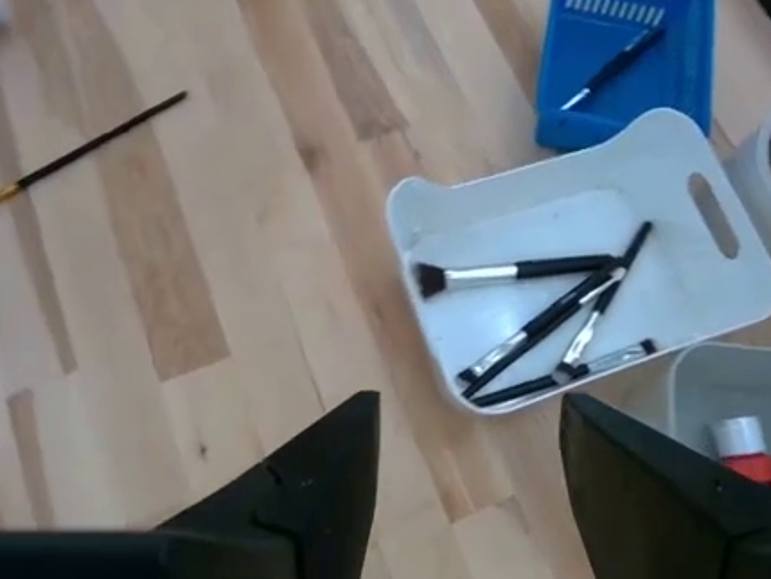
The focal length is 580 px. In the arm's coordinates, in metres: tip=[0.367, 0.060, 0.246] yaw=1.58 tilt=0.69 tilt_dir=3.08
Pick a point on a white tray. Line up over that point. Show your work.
White tray: at (563, 207)
Spot straight below the gripper: (412, 484)
Offset right in the image ~ 0.105 m
Offset up in the image ~ 0.187 m
Image right, in the arm's axes = (cos(yaw), sin(yaw)) = (cos(1.58), sin(1.58)) = (-0.009, 1.000)
Image up, in the arm's axes = (-sin(yaw), cos(yaw)) = (-1.000, -0.009)
Move = offset right * image right + offset up * image up = 0.105 * (-0.009, 1.000) + 0.187 * (-1.000, -0.009) = (-0.188, 0.103) m
Goal = tip + move = (0.367, 0.060) + (-0.188, 0.103) = (0.179, 0.163) m
Distance to move = sqrt((-0.188)**2 + 0.103**2) = 0.214 m
Lined up already (within 0.02 m)? 0.214 >= 0.02, so no
